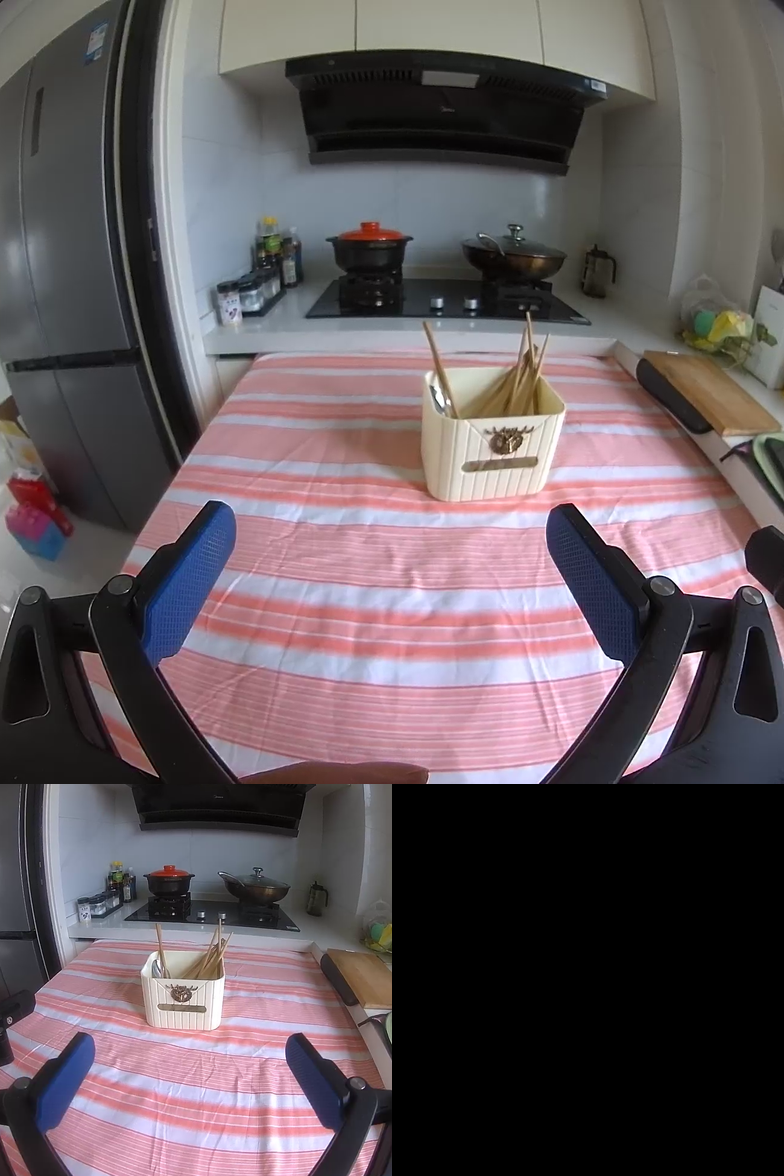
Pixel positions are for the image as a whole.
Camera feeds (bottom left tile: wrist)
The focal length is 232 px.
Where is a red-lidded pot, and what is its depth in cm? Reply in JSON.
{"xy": [169, 880], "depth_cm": 101.4}
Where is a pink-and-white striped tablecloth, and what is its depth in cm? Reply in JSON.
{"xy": [193, 1100], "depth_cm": 32.9}
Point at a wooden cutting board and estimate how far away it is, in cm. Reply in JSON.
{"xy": [370, 978], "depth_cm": 50.6}
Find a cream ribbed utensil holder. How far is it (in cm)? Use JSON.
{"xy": [183, 995], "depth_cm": 43.6}
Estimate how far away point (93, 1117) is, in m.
0.28
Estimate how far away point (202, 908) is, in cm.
115.4
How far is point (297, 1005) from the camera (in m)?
0.54
